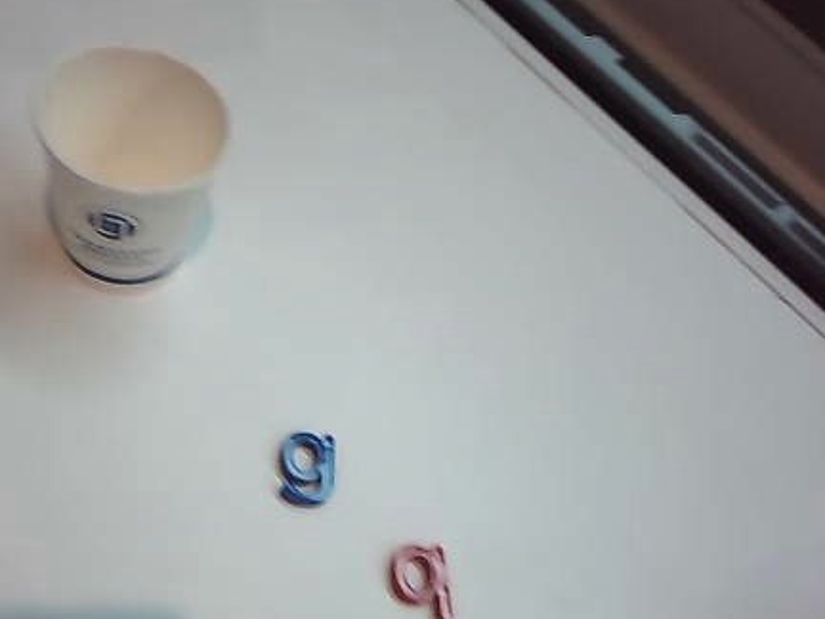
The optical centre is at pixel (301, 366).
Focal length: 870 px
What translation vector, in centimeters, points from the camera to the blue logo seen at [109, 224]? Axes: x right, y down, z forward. [-7.3, -5.4, 33.0]
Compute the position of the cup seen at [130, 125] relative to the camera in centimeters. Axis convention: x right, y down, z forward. [-7.1, -10.1, 36.4]
